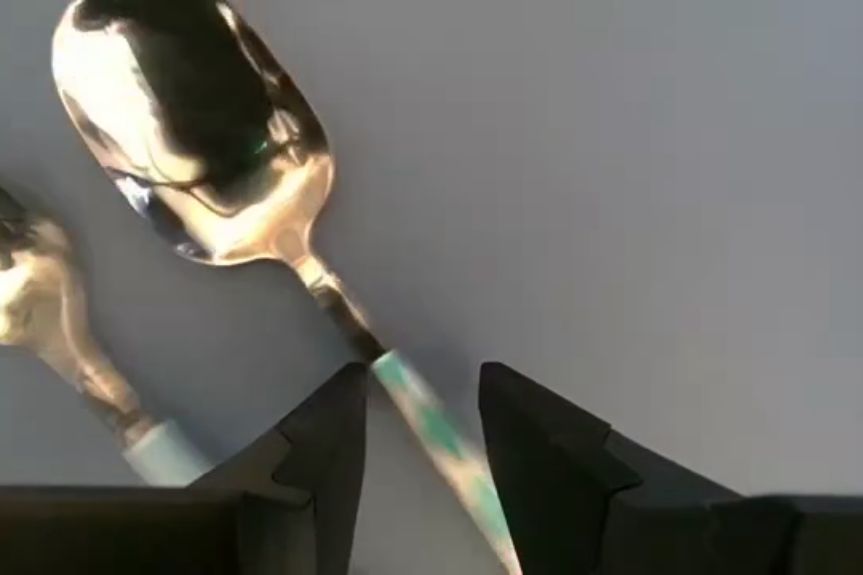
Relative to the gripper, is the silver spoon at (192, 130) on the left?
yes
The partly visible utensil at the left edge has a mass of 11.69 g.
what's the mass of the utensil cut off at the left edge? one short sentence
Its mass is 11.69 g.
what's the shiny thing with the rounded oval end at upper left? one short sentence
It's a metal spoon.
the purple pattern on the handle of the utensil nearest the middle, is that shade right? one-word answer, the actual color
Green
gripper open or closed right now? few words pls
It's open
